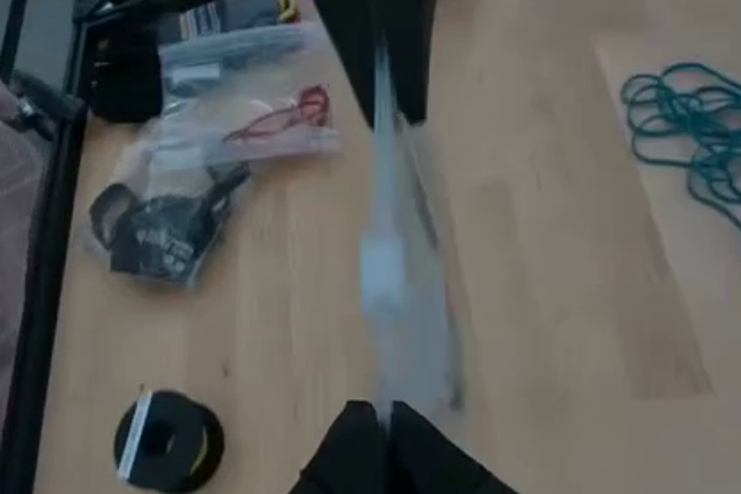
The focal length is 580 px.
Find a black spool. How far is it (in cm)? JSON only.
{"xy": [180, 443], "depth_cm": 38.0}
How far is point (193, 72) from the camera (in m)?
0.53
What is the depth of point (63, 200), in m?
0.54
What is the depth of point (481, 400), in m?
0.37
